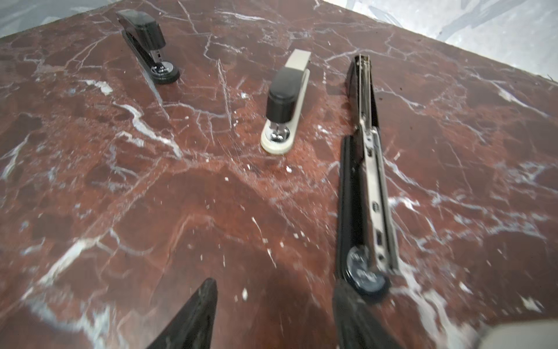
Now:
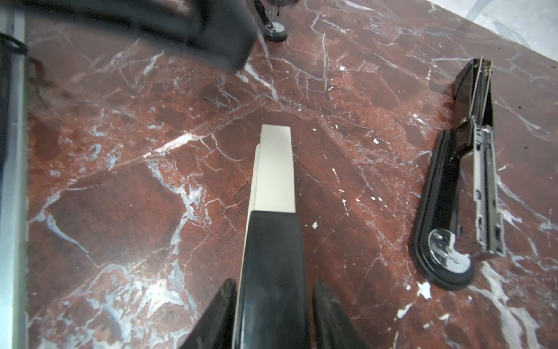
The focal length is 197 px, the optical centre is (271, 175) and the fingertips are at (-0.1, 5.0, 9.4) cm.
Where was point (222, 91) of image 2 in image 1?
[115, 167]
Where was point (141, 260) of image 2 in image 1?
out of view
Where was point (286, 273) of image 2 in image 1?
out of view
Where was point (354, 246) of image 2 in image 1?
[287, 299]
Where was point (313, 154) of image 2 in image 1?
[230, 210]
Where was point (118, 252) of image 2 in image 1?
out of view
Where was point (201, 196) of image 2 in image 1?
[110, 317]
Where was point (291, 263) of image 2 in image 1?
out of view
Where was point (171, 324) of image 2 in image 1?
out of view
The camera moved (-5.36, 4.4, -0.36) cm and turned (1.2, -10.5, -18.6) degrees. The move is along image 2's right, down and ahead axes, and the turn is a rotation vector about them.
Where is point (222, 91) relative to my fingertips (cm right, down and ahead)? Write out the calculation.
In image 1: (115, 167)
Lens distortion: small
Corrected for the turn = (115, 167) rotated by (-1.2, 10.5, 18.6) degrees = (175, 133)
Shift in x = 175 - 222 = -47 px
Pixels from centre = 175 - 271 = -96 px
Depth = (focal length · move right - pixels from centre · move ahead) / shift = (197 · (-5.36) - (-96) · (-0.36)) / (-47) = (-1055.92 - 34.56) / (-47) = -1090.48 / (-47) = 23.2 cm
Right of the camera ≈ -5.8 cm
Down from the camera ≈ -9.3 cm
Offset = (right, down, depth) - fingertips = (-5.8, -9.3, 23.2) - (-0.1, 5.0, 9.4) = (-5.7, -14.3, 13.8) cm
Between the fingers? no
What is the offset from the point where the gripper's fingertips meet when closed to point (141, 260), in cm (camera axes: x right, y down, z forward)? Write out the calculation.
In image 1: out of view, so can't triangulate
Estimated depth ≈ 13.3 cm
Right of the camera ≈ -8.8 cm
Down from the camera ≈ 5.3 cm
Offset = (right, down, depth) - fingertips = (-8.8, 5.3, 13.3) - (-0.1, 5.0, 9.4) = (-8.7, 0.3, 3.9) cm
Between the fingers? no
